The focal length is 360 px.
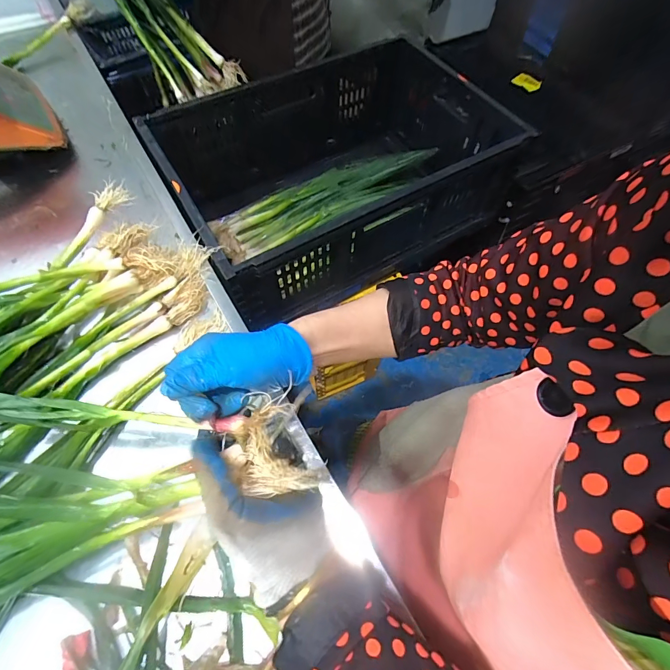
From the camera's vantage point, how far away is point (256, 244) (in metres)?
0.71

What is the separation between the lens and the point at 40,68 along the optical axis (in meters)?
0.73

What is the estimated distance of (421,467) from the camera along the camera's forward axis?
50.6cm

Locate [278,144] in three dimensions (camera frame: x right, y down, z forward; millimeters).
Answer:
(-125, -421, 792)

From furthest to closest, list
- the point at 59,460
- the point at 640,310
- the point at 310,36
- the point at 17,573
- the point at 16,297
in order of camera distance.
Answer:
1. the point at 310,36
2. the point at 16,297
3. the point at 59,460
4. the point at 17,573
5. the point at 640,310

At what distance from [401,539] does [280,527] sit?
0.24 metres

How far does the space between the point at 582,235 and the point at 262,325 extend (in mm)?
489

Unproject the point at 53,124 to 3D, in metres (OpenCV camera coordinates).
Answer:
(-0.489, -0.367, 0.623)

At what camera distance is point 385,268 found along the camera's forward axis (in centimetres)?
72.5

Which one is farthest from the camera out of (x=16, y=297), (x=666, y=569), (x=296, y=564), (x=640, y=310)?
(x=16, y=297)

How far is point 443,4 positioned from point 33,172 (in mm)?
1273

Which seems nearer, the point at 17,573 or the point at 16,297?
the point at 17,573

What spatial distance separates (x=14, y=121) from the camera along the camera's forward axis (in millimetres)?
570

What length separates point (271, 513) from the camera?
0.904 ft

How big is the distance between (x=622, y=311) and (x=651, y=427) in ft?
0.25

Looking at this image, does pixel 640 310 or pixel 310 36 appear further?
pixel 310 36

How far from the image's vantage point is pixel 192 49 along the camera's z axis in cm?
74.8

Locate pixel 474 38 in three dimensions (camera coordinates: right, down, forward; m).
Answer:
(0.430, -0.915, 1.105)

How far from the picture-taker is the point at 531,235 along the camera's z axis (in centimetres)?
30.0

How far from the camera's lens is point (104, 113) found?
25.87 inches

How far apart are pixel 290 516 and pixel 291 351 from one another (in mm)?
135

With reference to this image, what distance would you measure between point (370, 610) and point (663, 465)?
0.672 ft

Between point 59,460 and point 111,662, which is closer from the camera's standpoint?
point 111,662
